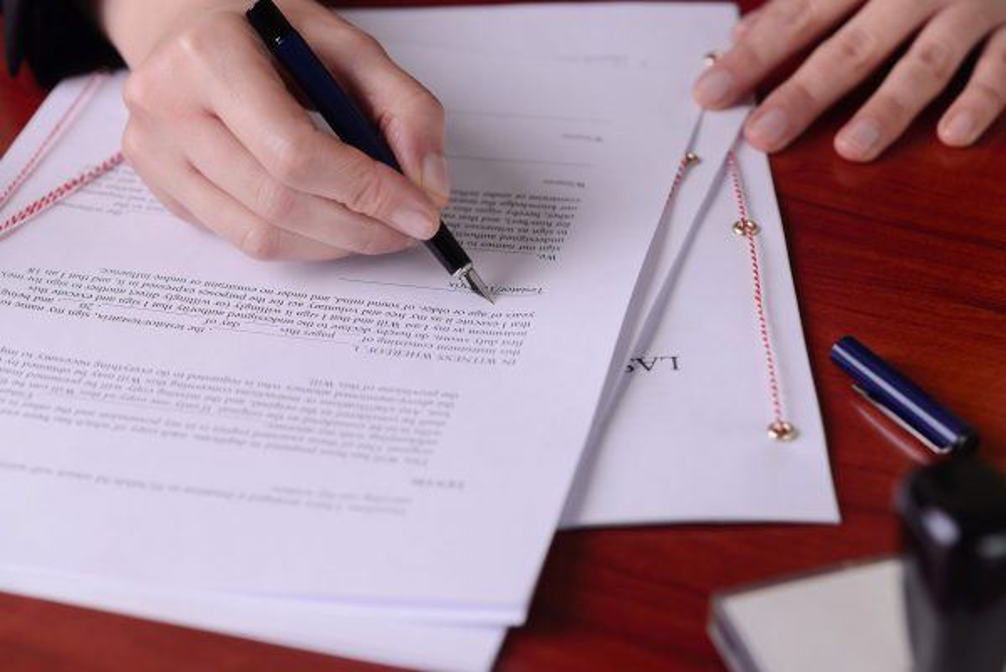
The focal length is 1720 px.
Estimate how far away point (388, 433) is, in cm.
54.3
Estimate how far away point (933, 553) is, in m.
0.416
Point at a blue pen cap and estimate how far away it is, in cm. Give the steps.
Pixel: (902, 399)
Opposite edges: (832, 346), (969, 449)
Apparent size = sqrt((969 - 832)^2 + (449 - 346)^2) = 171 px
True size ≈ 5.5 cm
Depth = focal length * true size / apparent size = 1720 * 5.5 / 171 = 55.3 cm
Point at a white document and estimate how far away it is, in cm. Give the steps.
Pixel: (715, 392)
Opposite edges: (684, 520), (765, 158)
Apparent size = sqrt((765 - 684)^2 + (520 - 158)^2) = 371 px
True size ≈ 11.9 cm
Depth = focal length * true size / apparent size = 1720 * 11.9 / 371 = 55.2 cm
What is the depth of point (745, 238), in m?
0.619
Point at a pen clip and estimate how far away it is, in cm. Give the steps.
Pixel: (901, 423)
Opposite edges: (852, 386), (944, 454)
Apparent size = sqrt((944 - 852)^2 + (454 - 386)^2) = 114 px
True size ≈ 3.6 cm
Depth = focal length * true size / apparent size = 1720 * 3.6 / 114 = 54.3 cm
